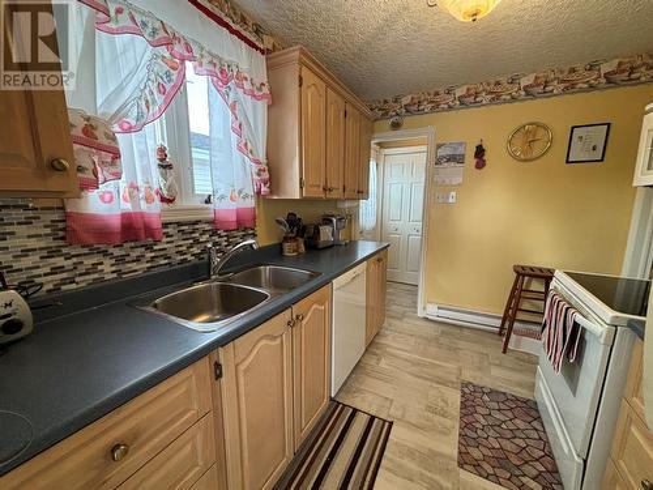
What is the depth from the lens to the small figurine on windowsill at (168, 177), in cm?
121.4
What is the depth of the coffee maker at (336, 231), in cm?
235.0
